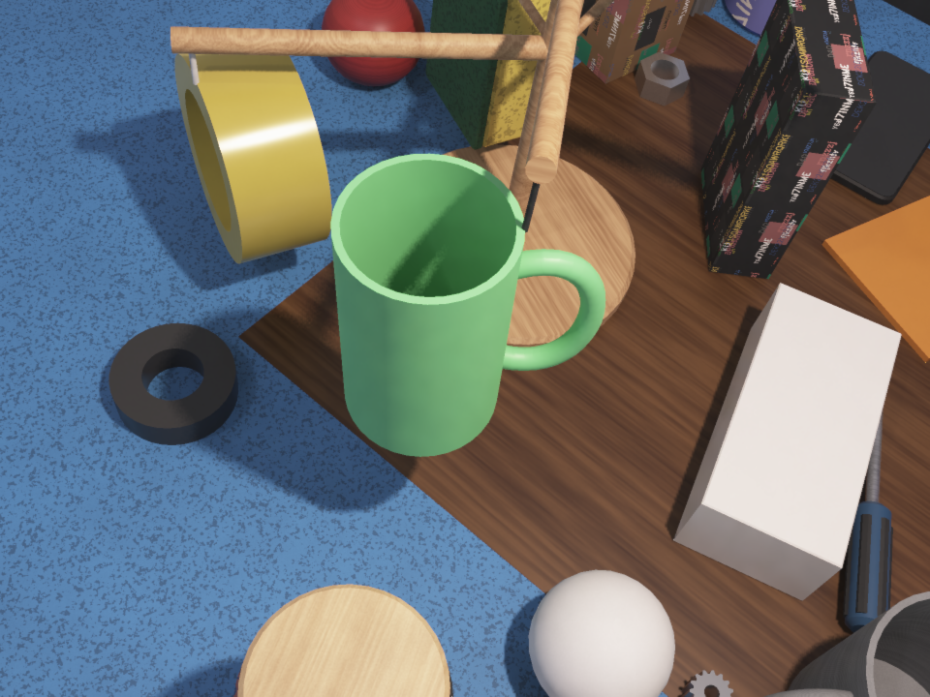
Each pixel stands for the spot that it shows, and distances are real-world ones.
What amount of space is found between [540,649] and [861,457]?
0.20 meters

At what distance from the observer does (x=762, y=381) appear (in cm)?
53.1

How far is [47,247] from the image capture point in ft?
1.92

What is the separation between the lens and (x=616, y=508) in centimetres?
53.6

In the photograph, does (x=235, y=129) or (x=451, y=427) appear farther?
(x=235, y=129)

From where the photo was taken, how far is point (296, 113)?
19.11 inches

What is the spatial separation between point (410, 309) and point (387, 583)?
0.21 m

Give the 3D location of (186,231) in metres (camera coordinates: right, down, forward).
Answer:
(-0.168, -0.070, 0.603)

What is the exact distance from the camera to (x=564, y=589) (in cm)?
45.3

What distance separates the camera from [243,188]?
1.582ft

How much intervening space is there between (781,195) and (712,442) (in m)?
0.15

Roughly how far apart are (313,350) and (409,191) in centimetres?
21.1

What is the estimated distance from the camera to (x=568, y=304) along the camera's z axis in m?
0.59

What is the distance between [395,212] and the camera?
38.4 centimetres

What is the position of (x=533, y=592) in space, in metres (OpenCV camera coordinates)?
(0.034, 0.124, 0.506)

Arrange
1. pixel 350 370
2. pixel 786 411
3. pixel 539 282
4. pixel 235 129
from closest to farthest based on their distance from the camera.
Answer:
pixel 350 370, pixel 235 129, pixel 786 411, pixel 539 282

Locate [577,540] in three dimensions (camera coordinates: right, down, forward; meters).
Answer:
(0.059, 0.101, 0.523)

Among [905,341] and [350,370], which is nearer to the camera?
[350,370]

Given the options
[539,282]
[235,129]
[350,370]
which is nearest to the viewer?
[350,370]

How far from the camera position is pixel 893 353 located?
0.55 meters

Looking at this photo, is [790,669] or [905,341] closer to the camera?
[790,669]

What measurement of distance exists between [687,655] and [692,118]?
0.38 meters

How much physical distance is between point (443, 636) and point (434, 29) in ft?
1.19
